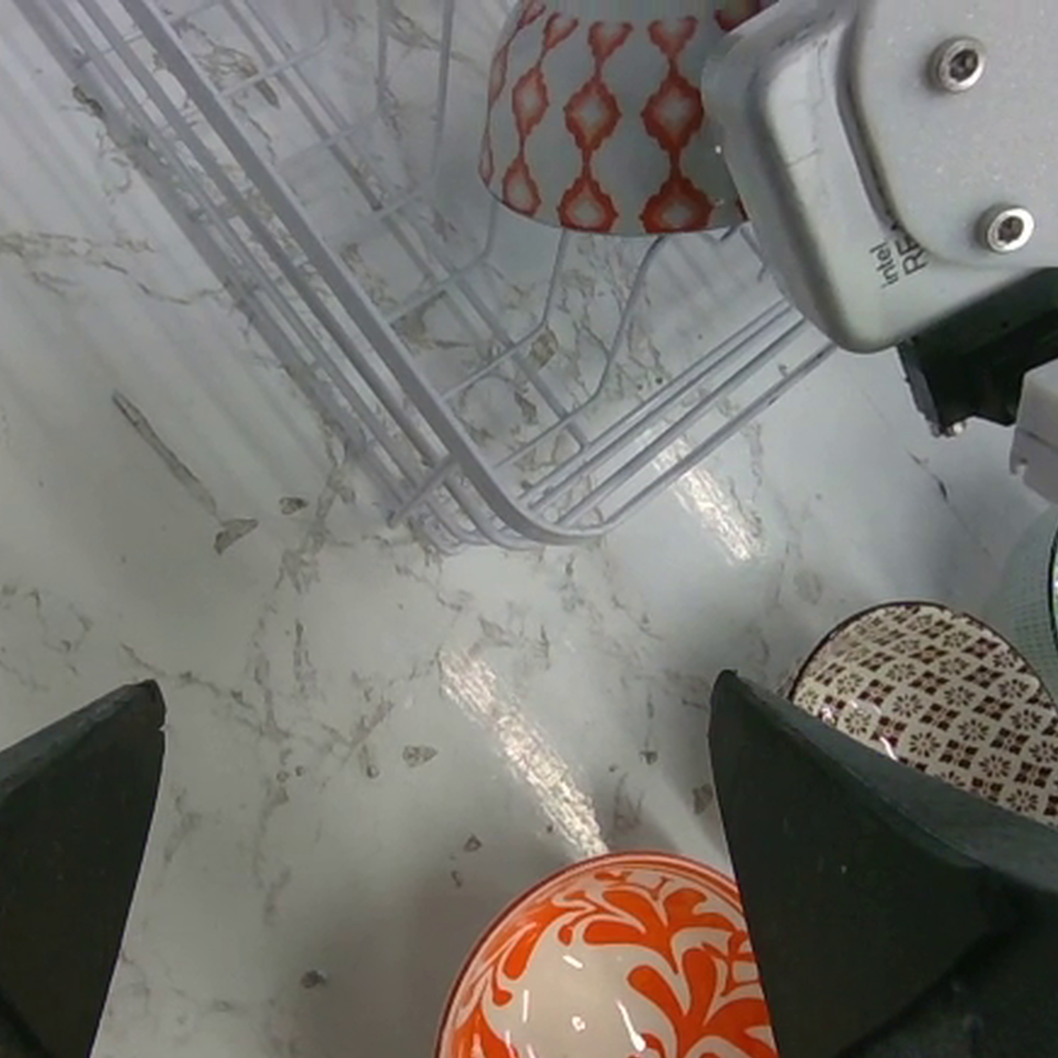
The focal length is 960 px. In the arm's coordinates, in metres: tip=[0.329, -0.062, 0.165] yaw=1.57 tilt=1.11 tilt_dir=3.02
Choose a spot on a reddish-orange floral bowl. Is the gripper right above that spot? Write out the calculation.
Reddish-orange floral bowl: pixel (605, 1030)
Where the gripper would land: (316, 751)
Offset right in the picture ~ 0.091 m
Offset up in the picture ~ -0.085 m
Picture right, in the arm's axes = (cos(yaw), sin(yaw)) = (cos(1.57), sin(1.57)) = (0.001, 1.000)
Picture up, in the arm's axes = (-sin(yaw), cos(yaw)) = (-1.000, 0.001)
Move = offset right * picture right + offset up * picture up = 0.091 * (0.001, 1.000) + (-0.085) * (-1.000, 0.001) = (0.085, 0.091) m
New position = tip + move = (0.329, -0.062) + (0.085, 0.091) = (0.414, 0.029) m
Length of the move = sqrt(0.085**2 + 0.091**2) = 0.125 m
Lined up (within 0.02 m)? 0.125 >= 0.02, so no
